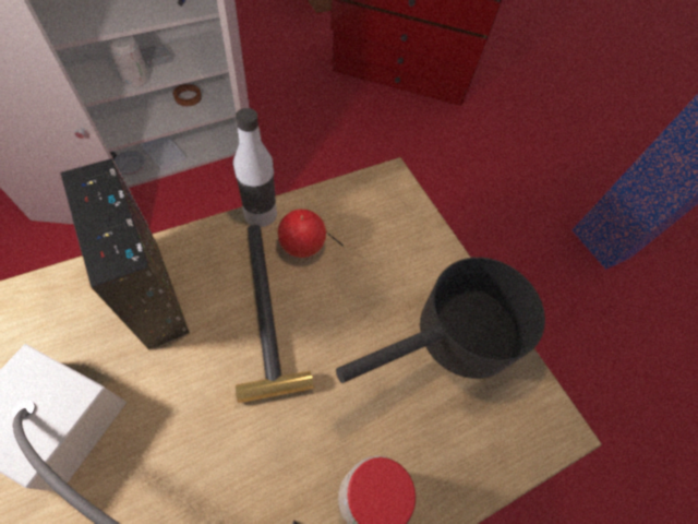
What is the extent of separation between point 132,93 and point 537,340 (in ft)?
4.776

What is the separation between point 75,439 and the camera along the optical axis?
0.540 m

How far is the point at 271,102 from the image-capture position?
208.2 cm

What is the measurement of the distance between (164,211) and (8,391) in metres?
1.265

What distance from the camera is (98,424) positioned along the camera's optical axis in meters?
0.575

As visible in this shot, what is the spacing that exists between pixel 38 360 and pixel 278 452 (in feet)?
1.099

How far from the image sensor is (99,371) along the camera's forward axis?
0.640 metres

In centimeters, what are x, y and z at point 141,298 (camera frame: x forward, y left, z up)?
(54.4, 26.0, -4.6)

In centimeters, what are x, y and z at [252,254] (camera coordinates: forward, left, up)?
(73.7, 16.4, 1.2)

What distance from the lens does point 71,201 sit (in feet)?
1.759

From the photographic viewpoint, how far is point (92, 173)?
0.561 meters

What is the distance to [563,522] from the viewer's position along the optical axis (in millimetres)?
1280

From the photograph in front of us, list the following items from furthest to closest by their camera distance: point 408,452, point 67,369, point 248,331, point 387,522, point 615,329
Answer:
point 615,329 → point 248,331 → point 408,452 → point 67,369 → point 387,522

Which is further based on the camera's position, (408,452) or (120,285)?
(408,452)

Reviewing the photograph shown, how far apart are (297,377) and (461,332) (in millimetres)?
280

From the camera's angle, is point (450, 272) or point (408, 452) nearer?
point (408, 452)

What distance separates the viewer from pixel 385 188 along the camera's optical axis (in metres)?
0.867

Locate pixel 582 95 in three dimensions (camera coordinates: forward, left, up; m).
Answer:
(2.321, -1.250, 0.889)

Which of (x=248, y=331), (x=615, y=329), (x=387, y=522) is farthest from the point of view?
(x=615, y=329)

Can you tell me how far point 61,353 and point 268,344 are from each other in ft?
1.011

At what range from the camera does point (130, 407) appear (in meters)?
0.618

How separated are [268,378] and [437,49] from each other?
1.710 meters
